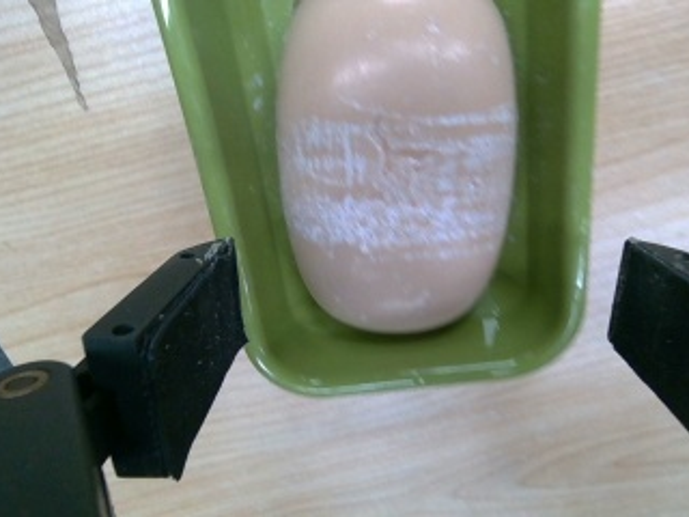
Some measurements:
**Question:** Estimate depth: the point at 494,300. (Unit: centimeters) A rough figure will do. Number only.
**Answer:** 13

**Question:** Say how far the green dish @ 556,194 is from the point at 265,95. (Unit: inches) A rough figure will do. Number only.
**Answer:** 3

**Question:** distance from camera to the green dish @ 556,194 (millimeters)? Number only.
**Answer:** 112

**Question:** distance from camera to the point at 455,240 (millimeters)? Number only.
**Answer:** 111

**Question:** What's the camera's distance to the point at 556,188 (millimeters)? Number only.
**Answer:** 111

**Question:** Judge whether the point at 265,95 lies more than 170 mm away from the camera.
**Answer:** Nope.

